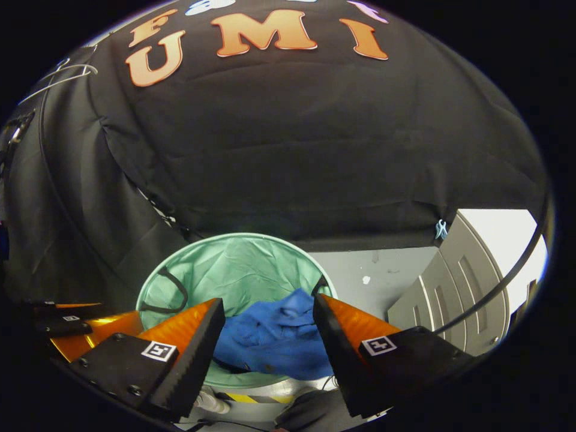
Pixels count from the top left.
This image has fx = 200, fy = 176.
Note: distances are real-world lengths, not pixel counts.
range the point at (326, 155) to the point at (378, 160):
23cm.
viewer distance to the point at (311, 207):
90cm.
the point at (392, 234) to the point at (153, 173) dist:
136cm.
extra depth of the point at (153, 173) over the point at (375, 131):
12cm.
